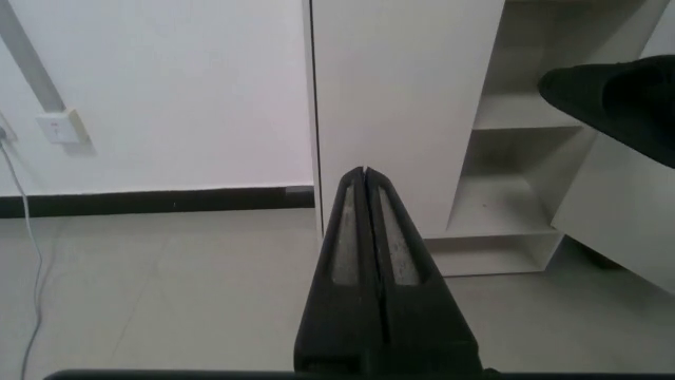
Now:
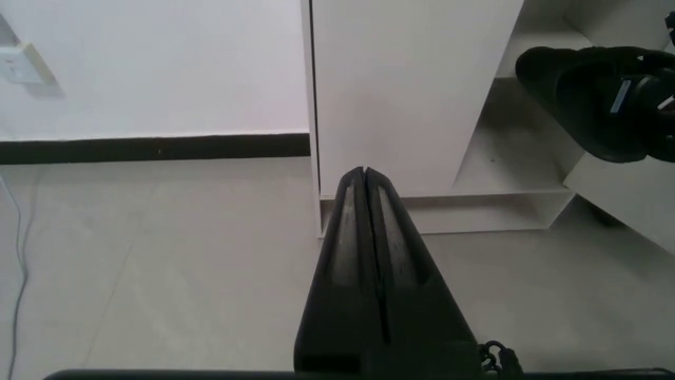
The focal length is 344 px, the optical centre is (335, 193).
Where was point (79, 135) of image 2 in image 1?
[103, 189]
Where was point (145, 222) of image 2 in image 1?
[157, 268]
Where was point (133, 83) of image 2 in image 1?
[157, 142]
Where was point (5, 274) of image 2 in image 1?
[20, 319]
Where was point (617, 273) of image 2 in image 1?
[616, 314]
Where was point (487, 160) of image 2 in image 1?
[478, 206]
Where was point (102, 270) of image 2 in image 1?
[113, 314]
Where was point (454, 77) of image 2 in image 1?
[437, 129]
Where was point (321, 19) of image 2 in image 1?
[322, 83]
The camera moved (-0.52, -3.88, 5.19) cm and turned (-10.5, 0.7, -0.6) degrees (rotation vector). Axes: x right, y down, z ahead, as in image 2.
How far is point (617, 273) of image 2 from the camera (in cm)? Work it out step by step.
In image 1: (616, 314)
Lens distortion: too large to triangulate
Estimated depth: about 70.0 cm
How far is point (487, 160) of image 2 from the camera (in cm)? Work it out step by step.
In image 1: (478, 206)
Lens distortion: small
Without the rotation = (478, 206) rotated by (10.5, -0.7, 0.6) degrees = (475, 144)
Parallax in y = 144 - 160 = -16 px
Pixels from centre = 144 - 193 = -49 px
Depth = (focal length * move down - pixels from centre * move ahead) / parallax = (344 * (-3.88) - (-49) * 5.19) / (-16) = (-1334.72 - (-254.31)) / (-16) = -1080.41 / (-16) = 67.5 cm
